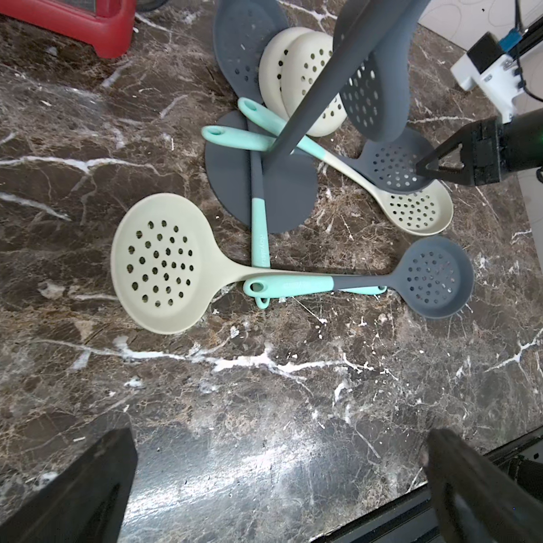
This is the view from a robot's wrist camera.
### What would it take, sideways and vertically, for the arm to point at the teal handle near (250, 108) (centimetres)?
Left 2.9 centimetres, then up 8.6 centimetres

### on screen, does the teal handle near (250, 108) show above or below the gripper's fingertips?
Above

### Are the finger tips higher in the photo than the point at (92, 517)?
Yes

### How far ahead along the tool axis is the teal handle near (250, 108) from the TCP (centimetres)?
28.6 centimetres

